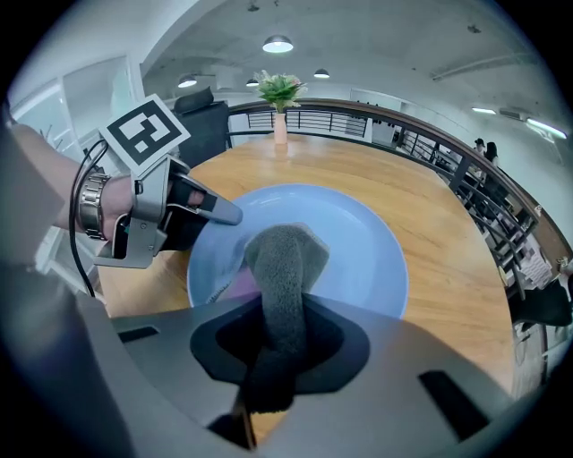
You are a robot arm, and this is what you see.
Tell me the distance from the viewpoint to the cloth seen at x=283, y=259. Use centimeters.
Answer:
That's 9 centimeters.
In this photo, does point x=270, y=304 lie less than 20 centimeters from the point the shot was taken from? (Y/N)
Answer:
Y
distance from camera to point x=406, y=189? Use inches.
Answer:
It's roughly 12 inches from the lens.
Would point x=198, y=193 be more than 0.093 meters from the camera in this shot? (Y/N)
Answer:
Y
